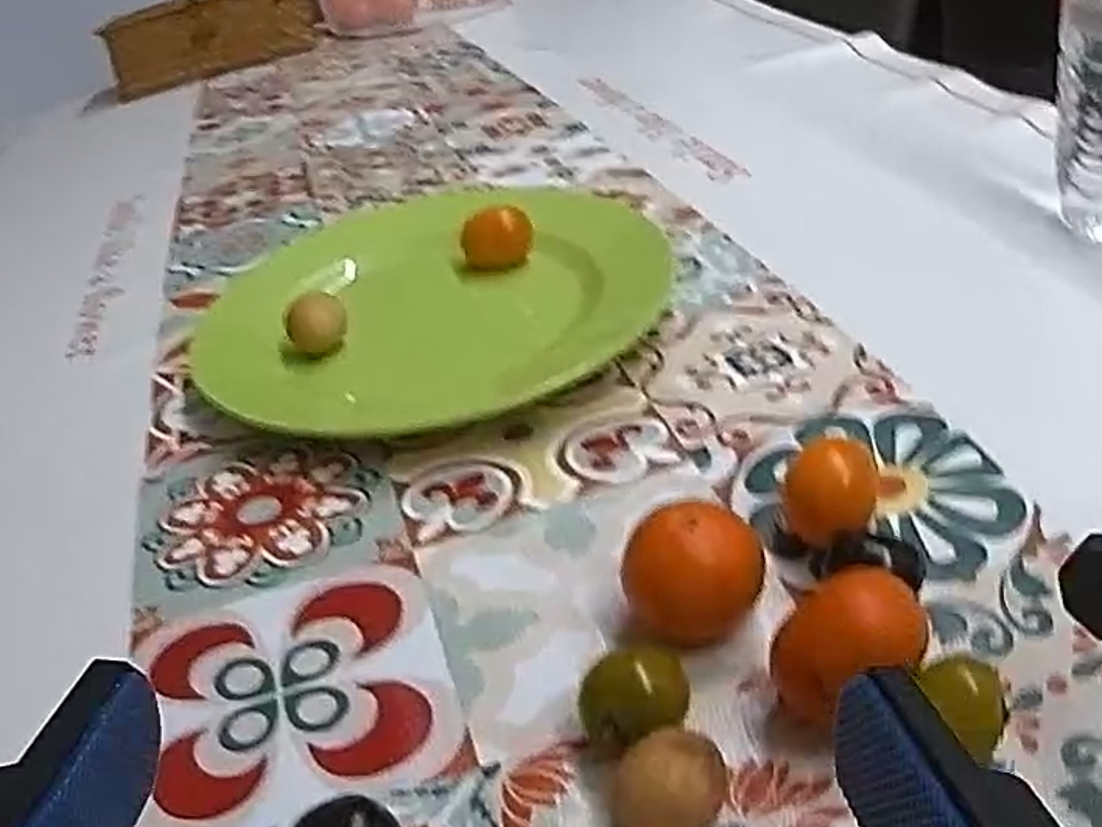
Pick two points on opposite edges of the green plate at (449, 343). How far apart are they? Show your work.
True size ~ 21.0 cm
Opposite edges: (190, 368), (671, 259)
Apparent size = sqrt((671 - 190)**2 + (368 - 259)**2) = 493 px
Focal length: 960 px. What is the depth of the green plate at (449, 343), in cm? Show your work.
Depth = focal length * true size / apparent size = 960 * 21.0 / 493 = 40.9 cm
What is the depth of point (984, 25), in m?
1.936
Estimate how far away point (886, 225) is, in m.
0.442
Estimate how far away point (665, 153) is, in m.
0.563
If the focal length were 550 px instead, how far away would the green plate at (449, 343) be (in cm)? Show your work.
Depth = focal length * true size / apparent size = 550 * 21.0 / 493 = 23.4 cm
